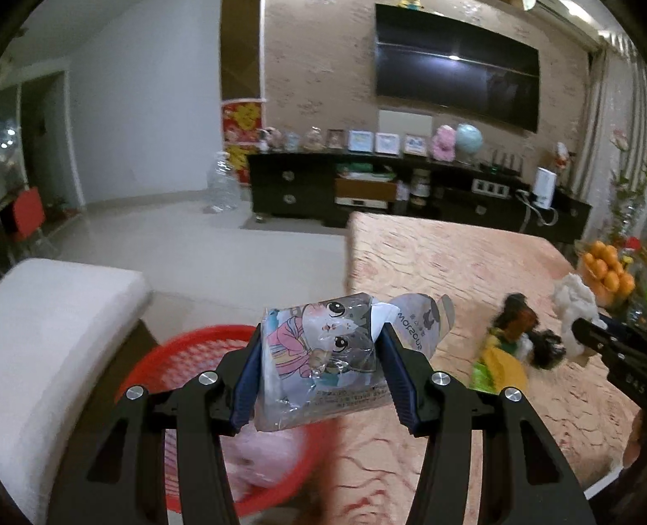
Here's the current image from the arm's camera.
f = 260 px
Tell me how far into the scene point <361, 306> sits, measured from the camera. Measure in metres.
approximately 0.108 m
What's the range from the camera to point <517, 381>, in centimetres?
approximately 21.3 cm
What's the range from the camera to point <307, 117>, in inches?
approximately 62.4 in
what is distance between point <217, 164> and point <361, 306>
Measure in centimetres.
approximately 185.5 cm
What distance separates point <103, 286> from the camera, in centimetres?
approximately 36.6 cm
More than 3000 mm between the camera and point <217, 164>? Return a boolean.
false
